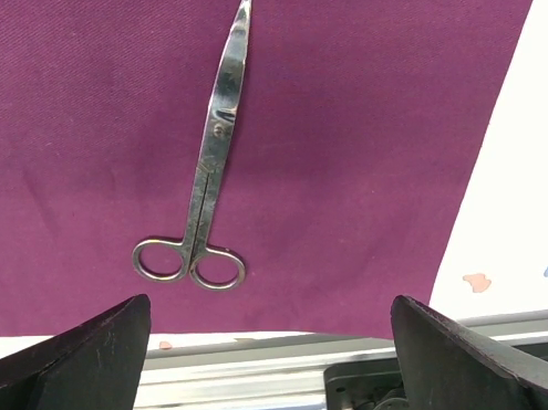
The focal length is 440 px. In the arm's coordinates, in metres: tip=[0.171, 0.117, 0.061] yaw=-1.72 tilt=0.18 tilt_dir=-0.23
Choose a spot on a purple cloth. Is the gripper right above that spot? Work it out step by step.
Purple cloth: pixel (60, 95)
Where the gripper would land: (269, 216)
Offset right in the image ≈ -0.074 m
Offset up in the image ≈ 0.056 m
Image right, in the arm's axes = (cos(yaw), sin(yaw)) = (cos(-1.72), sin(-1.72)) = (-0.149, -0.989)
Image up, in the arm's axes = (-sin(yaw), cos(yaw)) = (0.989, -0.149)
Move = offset right * image right + offset up * image up = -0.074 * (-0.149, -0.989) + 0.056 * (0.989, -0.149) = (0.066, 0.065) m
Target = tip + move = (0.171, 0.117) + (0.066, 0.065) = (0.237, 0.182) m
Distance to move = sqrt(0.066^2 + 0.065^2) = 0.093 m
Lined up (within 0.02 m)? 0.093 >= 0.02, so no
